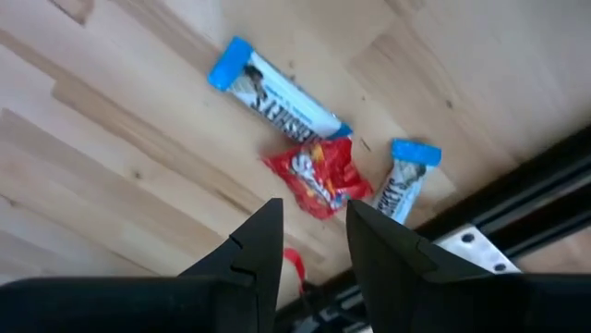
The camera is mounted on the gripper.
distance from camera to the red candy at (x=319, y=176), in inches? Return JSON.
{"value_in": 8}
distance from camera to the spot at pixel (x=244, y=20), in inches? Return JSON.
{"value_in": 7}
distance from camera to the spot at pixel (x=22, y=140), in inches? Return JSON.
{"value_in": 8}
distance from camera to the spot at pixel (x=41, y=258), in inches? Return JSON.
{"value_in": 12}
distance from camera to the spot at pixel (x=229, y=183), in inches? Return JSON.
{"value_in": 9}
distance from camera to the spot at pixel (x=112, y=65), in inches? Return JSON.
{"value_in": 7}
